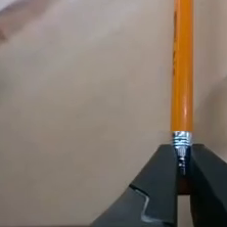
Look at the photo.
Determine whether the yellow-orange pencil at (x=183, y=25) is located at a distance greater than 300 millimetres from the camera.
No
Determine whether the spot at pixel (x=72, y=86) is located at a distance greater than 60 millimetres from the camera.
Yes
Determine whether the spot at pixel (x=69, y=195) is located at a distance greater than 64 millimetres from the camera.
Yes
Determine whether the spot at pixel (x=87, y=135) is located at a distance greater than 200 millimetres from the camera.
No
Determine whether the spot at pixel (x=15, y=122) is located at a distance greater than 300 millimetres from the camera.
No
